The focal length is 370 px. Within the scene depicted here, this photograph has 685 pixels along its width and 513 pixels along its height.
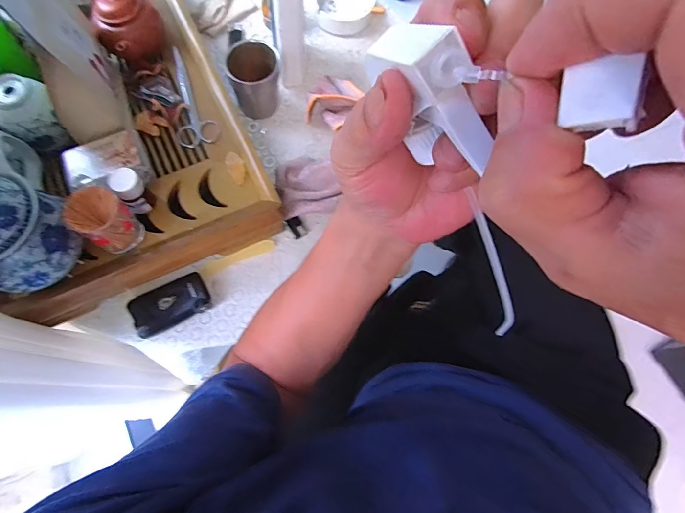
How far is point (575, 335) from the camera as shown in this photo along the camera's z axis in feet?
1.58

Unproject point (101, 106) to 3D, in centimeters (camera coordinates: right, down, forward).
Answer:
(-25.4, -15.7, 37.9)

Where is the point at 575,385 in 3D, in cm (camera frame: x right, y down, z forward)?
(28.4, 16.1, 47.2)

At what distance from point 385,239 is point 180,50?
0.43m

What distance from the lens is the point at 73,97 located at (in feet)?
1.14

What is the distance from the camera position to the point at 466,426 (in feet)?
1.19

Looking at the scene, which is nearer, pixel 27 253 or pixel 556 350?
pixel 27 253

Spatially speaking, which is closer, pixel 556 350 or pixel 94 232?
pixel 94 232

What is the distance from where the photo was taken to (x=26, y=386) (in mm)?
326

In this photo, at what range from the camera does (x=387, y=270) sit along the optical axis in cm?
26.6

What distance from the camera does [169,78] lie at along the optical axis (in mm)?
460

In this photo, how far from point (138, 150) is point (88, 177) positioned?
59 millimetres

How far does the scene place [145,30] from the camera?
0.44 metres

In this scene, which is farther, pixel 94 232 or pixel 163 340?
pixel 163 340

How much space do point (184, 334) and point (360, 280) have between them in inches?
10.39

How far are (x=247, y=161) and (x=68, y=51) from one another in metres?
0.19

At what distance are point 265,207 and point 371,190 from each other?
9.46 inches

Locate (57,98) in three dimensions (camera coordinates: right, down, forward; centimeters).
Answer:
(-27.4, -15.1, 34.2)

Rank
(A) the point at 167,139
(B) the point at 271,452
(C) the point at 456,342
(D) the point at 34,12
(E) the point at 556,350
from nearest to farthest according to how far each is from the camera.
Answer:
1. (B) the point at 271,452
2. (D) the point at 34,12
3. (A) the point at 167,139
4. (E) the point at 556,350
5. (C) the point at 456,342

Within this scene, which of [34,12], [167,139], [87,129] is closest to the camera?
[34,12]

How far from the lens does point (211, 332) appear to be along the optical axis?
0.42 metres

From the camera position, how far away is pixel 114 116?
40.5cm

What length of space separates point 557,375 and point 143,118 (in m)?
0.60
